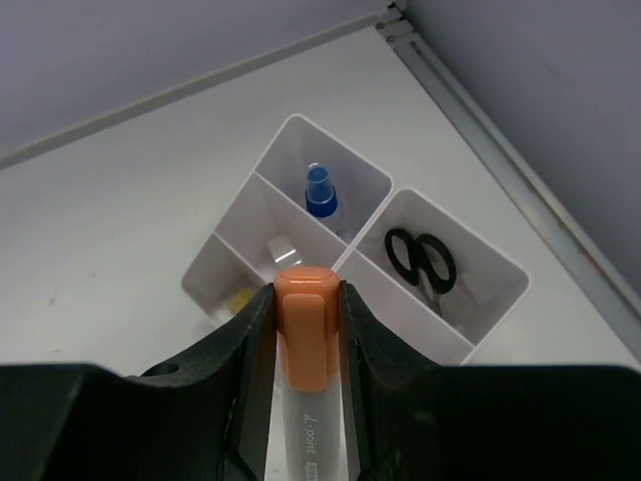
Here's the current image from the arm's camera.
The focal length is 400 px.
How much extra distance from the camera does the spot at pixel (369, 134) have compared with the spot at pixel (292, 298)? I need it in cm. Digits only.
30.5
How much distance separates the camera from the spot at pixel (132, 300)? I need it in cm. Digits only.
37.4
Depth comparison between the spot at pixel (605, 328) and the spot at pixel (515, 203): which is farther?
spot at pixel (515, 203)
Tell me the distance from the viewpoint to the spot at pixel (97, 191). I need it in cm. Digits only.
42.9
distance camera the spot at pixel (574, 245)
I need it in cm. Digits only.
38.0
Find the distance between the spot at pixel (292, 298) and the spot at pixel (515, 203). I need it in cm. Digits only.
34.1
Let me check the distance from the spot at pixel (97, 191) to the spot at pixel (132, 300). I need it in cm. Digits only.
13.9
